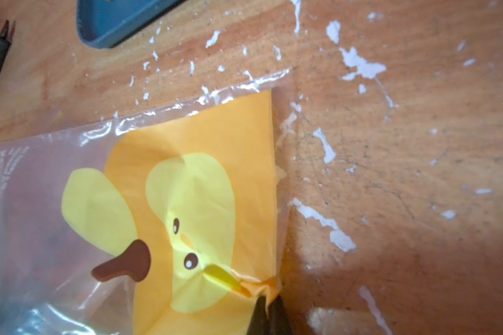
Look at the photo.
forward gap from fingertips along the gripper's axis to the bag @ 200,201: 3 centimeters.
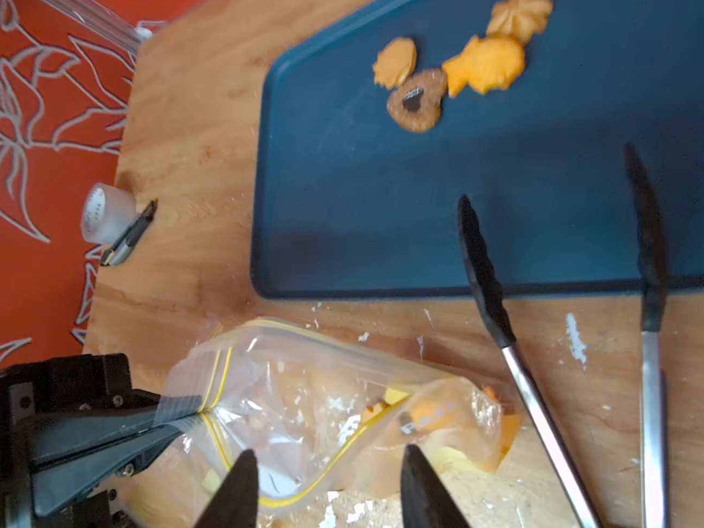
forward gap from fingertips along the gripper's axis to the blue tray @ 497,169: 21 centimeters.
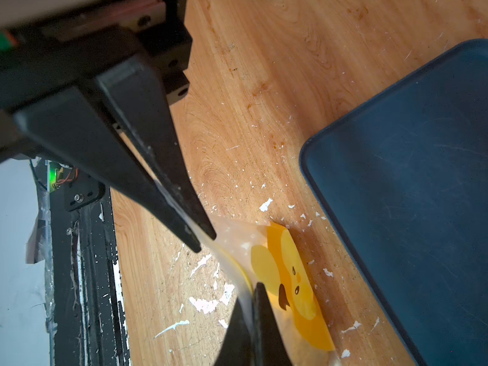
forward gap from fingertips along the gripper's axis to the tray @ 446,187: 14 centimeters.
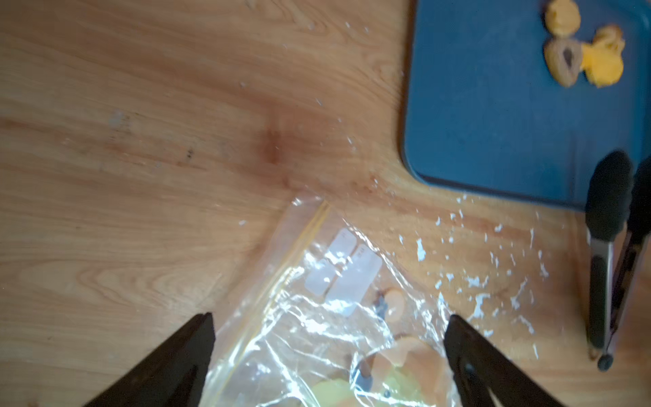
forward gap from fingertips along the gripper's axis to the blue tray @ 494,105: 19 centimeters.
